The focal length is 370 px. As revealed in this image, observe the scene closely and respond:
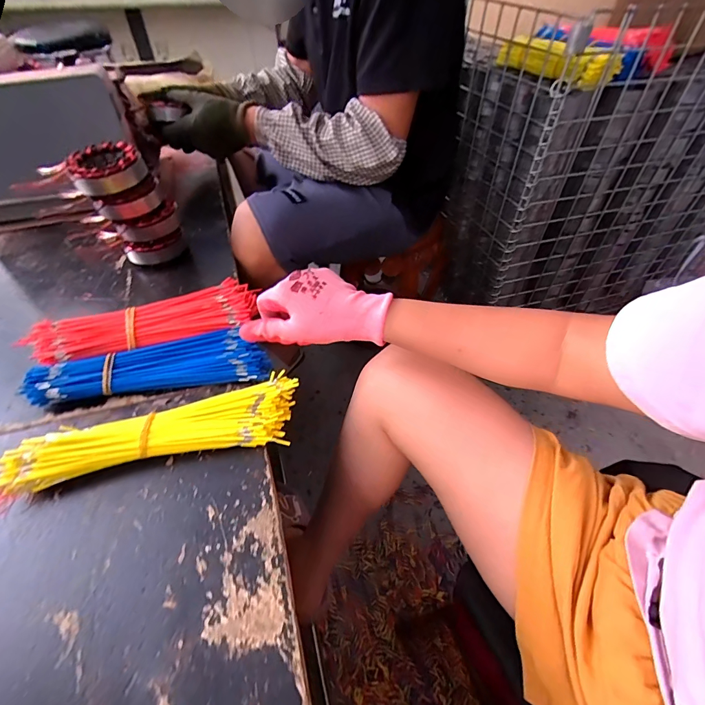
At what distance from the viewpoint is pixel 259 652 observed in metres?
0.266

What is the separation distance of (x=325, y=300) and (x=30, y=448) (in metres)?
0.300

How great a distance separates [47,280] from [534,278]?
3.236 feet

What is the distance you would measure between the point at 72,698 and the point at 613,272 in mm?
1258

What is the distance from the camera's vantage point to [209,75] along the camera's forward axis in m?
1.001

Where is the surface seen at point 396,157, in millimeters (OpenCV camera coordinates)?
(75, -335, 641)

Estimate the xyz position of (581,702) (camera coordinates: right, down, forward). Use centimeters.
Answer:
(18.4, 28.2, 30.0)

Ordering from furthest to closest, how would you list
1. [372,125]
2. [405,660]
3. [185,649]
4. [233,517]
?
1. [405,660]
2. [372,125]
3. [233,517]
4. [185,649]

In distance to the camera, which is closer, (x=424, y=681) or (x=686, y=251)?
(x=424, y=681)

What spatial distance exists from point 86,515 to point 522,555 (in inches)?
16.46

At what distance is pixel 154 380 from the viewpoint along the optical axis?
1.344ft

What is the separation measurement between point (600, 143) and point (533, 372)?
636mm

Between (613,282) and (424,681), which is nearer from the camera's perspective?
(424,681)

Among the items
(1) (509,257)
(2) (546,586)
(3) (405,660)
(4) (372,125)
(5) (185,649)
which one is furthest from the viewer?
(1) (509,257)

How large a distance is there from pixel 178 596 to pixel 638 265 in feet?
4.108

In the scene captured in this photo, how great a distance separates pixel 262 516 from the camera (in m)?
0.328

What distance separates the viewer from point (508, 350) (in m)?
0.344

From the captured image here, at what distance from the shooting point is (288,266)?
59.5cm

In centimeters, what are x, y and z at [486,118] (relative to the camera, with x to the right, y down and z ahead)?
(28.4, -49.6, 79.0)

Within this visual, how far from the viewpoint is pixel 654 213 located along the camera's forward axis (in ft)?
2.951

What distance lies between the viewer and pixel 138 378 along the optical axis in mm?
408

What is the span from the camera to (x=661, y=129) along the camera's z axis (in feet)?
2.366

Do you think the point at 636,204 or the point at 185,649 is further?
the point at 636,204
